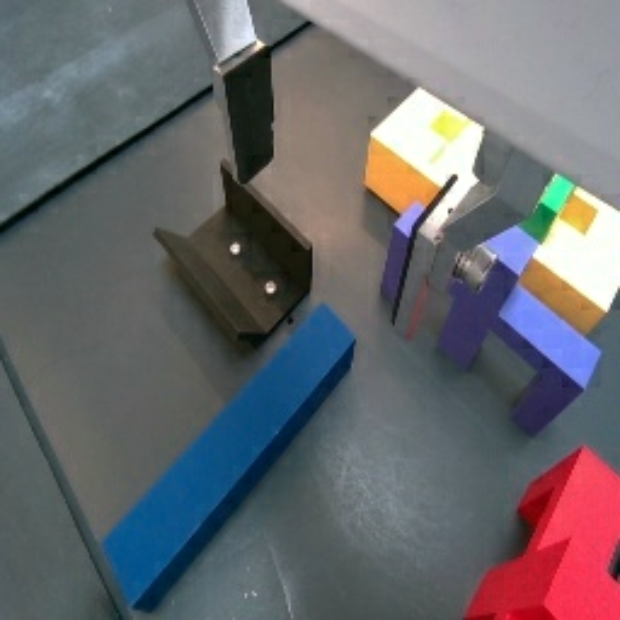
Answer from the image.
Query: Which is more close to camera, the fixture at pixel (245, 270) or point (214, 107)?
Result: fixture at pixel (245, 270)
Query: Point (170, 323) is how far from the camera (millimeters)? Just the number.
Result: 343
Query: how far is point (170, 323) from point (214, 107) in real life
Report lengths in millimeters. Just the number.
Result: 244
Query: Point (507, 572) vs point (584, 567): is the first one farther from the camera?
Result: Yes.
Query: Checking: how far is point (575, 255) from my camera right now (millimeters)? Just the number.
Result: 306
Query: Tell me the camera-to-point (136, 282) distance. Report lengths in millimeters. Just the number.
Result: 362
